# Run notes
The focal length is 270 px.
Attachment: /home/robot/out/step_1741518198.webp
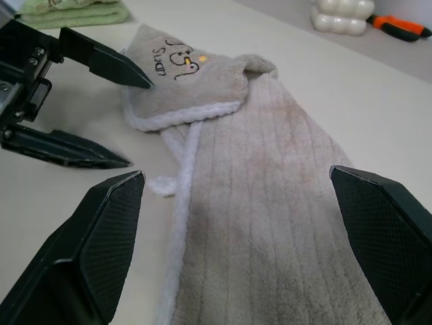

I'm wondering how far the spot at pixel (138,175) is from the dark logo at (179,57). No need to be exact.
~199 mm

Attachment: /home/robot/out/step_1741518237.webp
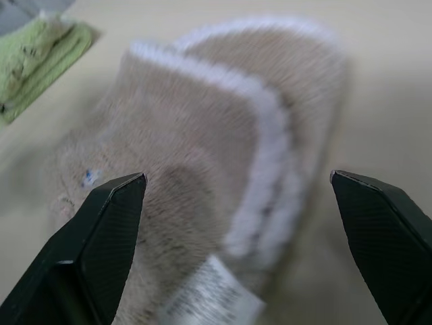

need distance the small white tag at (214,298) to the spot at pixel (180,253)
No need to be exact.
~21 mm

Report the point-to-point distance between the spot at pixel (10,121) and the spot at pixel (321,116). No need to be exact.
~360 mm

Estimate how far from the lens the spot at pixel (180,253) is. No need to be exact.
~98 mm

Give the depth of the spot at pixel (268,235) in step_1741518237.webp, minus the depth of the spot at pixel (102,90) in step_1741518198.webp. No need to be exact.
-143 mm

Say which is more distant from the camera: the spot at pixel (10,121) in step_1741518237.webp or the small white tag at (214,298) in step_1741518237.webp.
the spot at pixel (10,121) in step_1741518237.webp

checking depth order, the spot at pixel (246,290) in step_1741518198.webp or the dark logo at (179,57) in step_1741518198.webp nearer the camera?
the spot at pixel (246,290) in step_1741518198.webp

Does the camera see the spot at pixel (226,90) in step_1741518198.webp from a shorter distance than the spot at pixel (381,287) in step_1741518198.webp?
nope

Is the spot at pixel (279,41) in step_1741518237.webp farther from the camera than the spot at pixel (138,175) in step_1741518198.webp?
yep

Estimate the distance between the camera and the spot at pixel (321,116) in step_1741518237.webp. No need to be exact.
~107 mm

